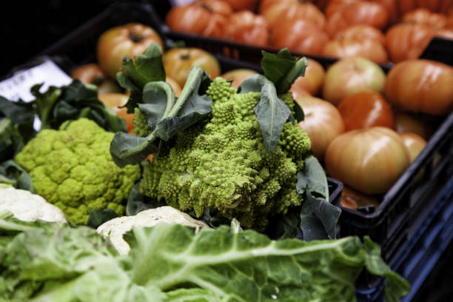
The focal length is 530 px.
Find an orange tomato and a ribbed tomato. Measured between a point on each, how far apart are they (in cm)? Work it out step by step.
Orange tomato: at (366, 111), depth ≈ 67.5 cm
Ribbed tomato: at (367, 159), depth ≈ 58.9 cm
Offset across the image ≈ 6.4 cm
Depth offset = 67.5 - 58.9 = 8.6 cm
Straight-line distance = √(offset across the image² + depth offset²) = √(6.4² + 8.6²) = 10.7 cm
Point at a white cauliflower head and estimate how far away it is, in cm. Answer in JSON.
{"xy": [143, 220], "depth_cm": 45.6}
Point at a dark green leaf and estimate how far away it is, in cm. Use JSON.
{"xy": [167, 115], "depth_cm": 47.2}
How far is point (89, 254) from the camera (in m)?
0.375
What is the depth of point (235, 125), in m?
0.482
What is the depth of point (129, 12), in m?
0.918
